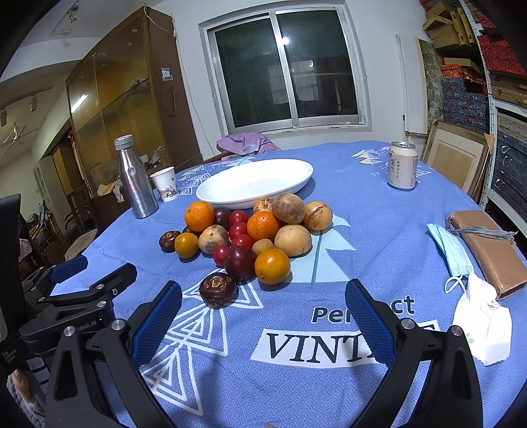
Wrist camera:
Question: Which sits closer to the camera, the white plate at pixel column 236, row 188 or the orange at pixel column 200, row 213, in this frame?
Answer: It looks like the orange is nearer.

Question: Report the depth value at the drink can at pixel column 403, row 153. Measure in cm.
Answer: Maybe 29.9 cm.

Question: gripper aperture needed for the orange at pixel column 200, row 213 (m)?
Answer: It measures about 0.046 m.

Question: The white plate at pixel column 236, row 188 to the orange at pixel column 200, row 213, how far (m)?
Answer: It's about 0.202 m.

